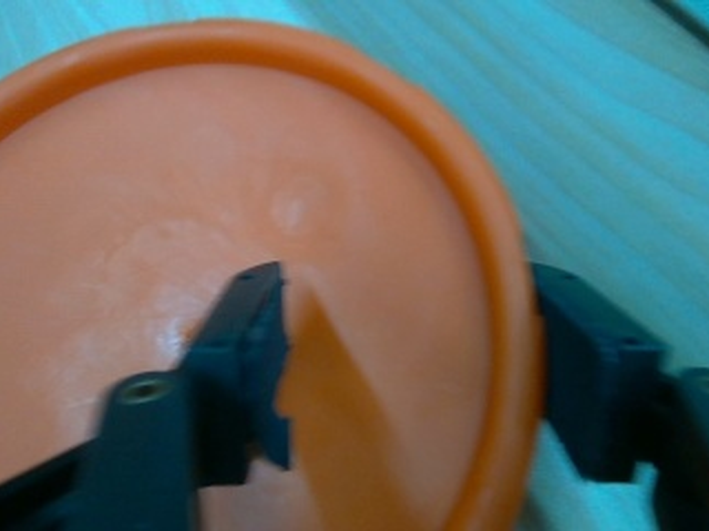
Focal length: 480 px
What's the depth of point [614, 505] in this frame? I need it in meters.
0.087 metres
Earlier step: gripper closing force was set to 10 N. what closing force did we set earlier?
The closing force was set to 10 N.
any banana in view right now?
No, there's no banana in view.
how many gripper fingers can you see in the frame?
Two gripper fingers are visible.
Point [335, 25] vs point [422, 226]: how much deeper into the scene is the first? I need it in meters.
0.050 metres
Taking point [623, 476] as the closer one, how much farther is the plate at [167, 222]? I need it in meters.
0.038 metres
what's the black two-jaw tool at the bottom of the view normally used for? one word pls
Gripping
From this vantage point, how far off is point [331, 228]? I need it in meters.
0.102 metres
